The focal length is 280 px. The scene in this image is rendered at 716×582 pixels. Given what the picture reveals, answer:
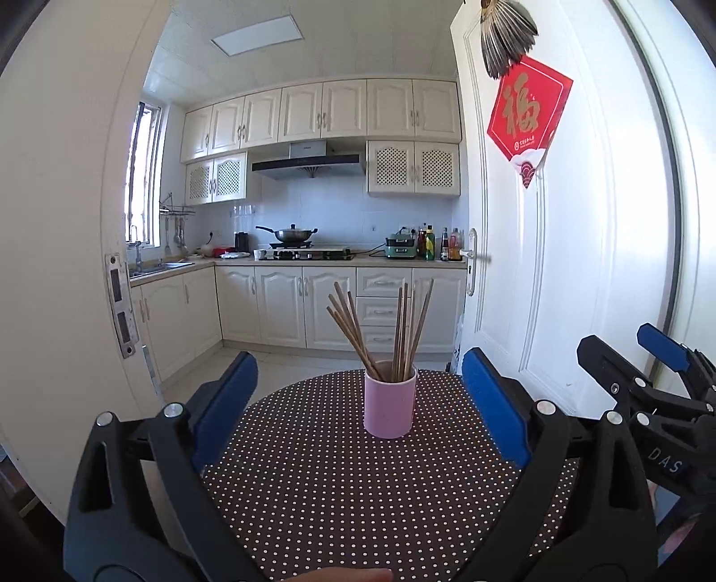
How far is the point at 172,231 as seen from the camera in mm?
2006

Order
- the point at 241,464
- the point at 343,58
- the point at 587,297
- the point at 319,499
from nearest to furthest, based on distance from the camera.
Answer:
the point at 319,499 → the point at 241,464 → the point at 587,297 → the point at 343,58

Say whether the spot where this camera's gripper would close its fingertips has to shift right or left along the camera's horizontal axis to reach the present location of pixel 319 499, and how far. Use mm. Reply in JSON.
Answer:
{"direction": "left", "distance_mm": 47}

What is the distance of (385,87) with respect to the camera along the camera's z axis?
1745mm

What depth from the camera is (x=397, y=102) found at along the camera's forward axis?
5.783 feet

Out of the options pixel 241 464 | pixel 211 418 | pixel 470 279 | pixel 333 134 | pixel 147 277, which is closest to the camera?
pixel 211 418

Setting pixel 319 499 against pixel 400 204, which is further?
pixel 400 204

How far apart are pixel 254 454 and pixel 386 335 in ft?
5.479

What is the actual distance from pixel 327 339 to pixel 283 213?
1.150m

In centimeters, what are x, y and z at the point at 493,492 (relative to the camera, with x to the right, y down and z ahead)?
(16.6, 26.7, 23.3)

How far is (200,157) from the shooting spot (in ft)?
6.502

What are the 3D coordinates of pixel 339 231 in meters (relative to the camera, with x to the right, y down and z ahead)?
(-0.164, -0.383, 2.308)

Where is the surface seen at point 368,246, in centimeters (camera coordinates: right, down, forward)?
(8.1, -25.7, 230.9)

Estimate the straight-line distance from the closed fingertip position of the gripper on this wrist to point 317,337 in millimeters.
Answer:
1939

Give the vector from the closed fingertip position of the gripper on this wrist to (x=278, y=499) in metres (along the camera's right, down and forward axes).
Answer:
(-0.096, 0.231, 0.109)

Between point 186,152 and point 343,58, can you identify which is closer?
point 343,58

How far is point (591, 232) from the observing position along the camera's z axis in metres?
0.367

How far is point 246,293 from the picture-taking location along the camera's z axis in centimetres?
199.0

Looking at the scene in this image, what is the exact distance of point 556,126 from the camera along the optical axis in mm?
408

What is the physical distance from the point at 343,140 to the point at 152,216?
1.698 m

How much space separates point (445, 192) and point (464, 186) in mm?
159

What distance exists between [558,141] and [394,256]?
1566mm

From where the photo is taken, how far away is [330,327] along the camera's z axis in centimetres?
197.4

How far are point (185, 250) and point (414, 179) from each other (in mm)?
2069

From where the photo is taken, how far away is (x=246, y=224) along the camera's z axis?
236.4 centimetres

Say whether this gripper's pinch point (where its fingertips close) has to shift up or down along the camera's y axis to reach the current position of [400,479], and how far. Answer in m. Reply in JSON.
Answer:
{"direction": "down", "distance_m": 0.222}

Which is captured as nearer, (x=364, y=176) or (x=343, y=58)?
(x=343, y=58)
